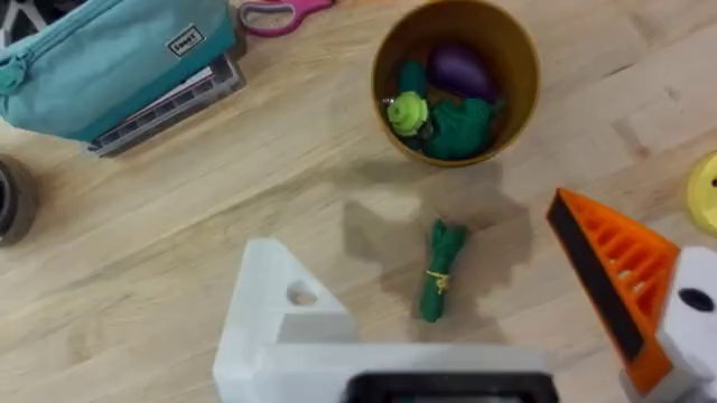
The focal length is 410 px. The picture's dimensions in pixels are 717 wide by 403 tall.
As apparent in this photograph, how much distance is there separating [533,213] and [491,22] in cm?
19.4

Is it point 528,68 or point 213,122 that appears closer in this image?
point 528,68

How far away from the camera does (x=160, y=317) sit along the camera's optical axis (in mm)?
465

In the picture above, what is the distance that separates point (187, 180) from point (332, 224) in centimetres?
18.4

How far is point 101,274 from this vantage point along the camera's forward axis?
48.2 cm

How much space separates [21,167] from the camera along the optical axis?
505mm

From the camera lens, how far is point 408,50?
421mm

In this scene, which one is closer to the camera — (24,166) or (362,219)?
(362,219)

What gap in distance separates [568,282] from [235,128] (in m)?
0.404

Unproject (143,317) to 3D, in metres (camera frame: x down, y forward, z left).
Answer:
(0.128, 0.468, 0.242)

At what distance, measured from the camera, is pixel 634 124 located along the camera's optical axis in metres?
0.427

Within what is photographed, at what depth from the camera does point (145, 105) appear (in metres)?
0.439

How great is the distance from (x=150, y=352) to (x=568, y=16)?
59.9 centimetres

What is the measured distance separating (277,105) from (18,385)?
1.457 ft

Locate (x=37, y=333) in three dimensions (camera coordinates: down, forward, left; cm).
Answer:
(15.1, 48.2, 37.6)

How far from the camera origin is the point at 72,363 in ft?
1.544

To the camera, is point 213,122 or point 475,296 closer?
point 475,296

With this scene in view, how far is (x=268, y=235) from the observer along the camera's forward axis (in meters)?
0.462

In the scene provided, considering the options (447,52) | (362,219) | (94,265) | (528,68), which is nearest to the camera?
(528,68)

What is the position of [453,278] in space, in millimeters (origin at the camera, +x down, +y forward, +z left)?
(76, 429, -103)

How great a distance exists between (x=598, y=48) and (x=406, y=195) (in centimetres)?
26.2

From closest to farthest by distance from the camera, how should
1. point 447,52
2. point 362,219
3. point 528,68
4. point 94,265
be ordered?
point 528,68 < point 447,52 < point 362,219 < point 94,265

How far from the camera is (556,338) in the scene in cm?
40.8
